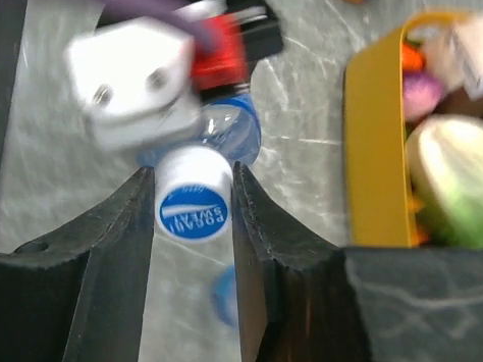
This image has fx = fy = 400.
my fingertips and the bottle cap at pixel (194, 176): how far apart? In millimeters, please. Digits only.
9
